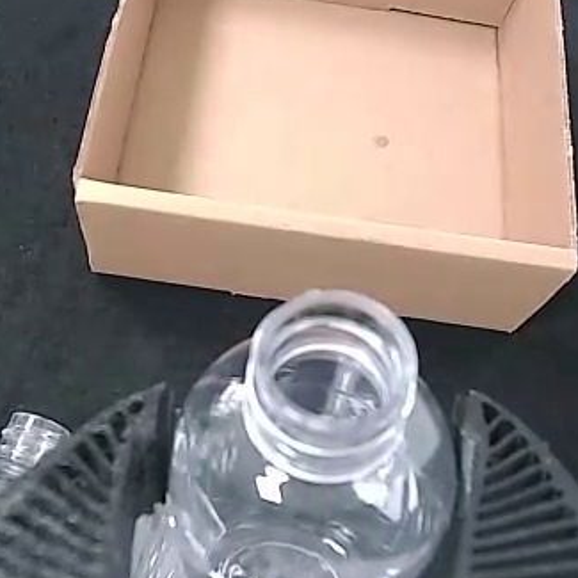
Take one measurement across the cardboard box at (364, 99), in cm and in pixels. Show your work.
Physical span ~ 14.9 cm
Edges: (102, 60), (570, 131)
Span in pixels = sqrt((570 - 102)**2 + (131 - 60)**2) = 473 px
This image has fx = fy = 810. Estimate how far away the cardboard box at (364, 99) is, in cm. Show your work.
Distance = focal length * physical span / span in pixels = 810 * 14.9 / 473 = 25.5 cm
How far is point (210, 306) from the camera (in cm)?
27.7
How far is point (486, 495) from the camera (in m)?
0.10
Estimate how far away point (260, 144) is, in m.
0.30
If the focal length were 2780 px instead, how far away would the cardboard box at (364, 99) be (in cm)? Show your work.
Distance = focal length * physical span / span in pixels = 2780 * 14.9 / 473 = 87.6 cm
